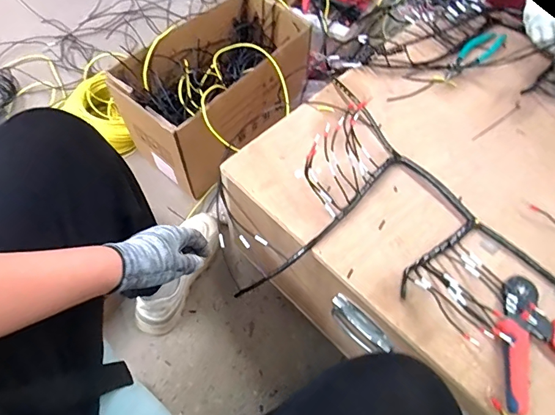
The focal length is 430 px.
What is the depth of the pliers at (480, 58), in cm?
77.7
